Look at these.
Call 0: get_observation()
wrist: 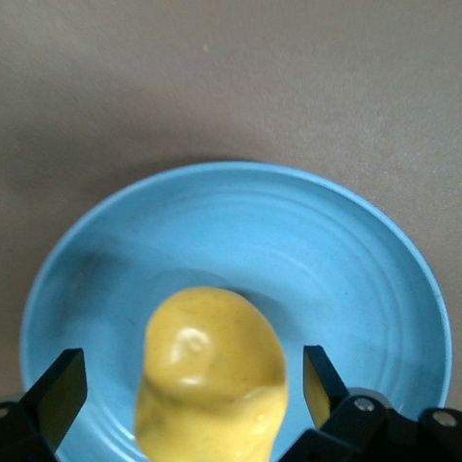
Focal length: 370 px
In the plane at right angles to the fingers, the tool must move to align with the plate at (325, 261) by 2.4 inches right and 1.8 inches up.
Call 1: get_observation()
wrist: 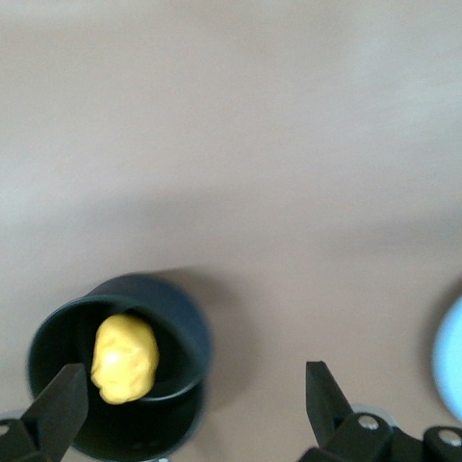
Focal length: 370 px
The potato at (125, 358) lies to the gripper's left.
